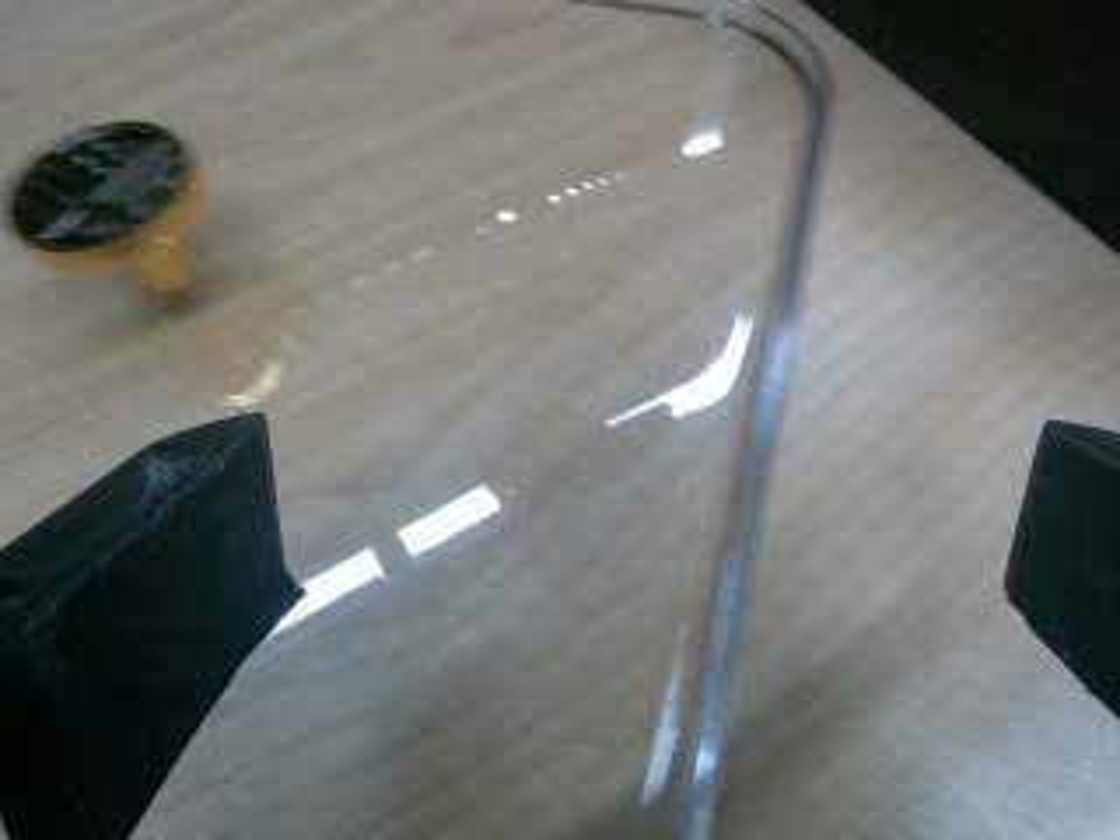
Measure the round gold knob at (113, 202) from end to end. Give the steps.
Real size ~ 3.3 cm
Endpoints: (10, 189), (198, 214)
Size in the image = sqrt((198 - 10)**2 + (214 - 189)**2) = 190 px
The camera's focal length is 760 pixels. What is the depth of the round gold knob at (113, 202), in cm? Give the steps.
Distance = focal length * real size / size in the image = 760 * 3.3 / 190 = 13.2 cm
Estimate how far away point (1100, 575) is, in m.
0.074
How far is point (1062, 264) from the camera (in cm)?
15.9
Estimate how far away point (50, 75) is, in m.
0.204
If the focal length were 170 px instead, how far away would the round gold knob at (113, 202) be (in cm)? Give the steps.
Distance = focal length * real size / size in the image = 170 * 3.3 / 190 = 3.0 cm
